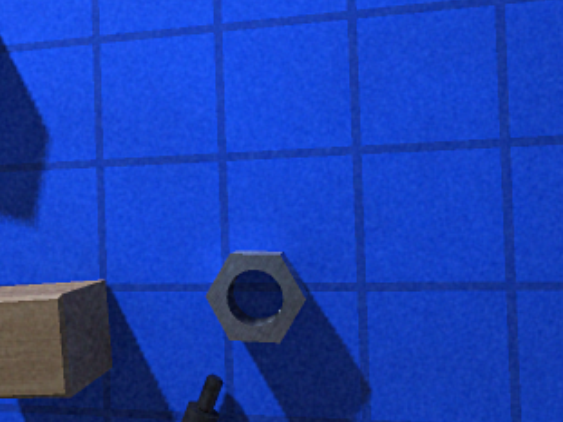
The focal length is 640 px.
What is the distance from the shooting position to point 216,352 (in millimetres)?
203

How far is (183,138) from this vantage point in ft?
0.668

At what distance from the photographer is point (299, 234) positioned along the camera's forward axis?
0.201m

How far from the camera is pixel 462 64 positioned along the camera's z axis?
0.197 meters

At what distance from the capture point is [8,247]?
20.8 cm

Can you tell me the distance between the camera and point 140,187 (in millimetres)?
205

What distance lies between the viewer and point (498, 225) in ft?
0.646
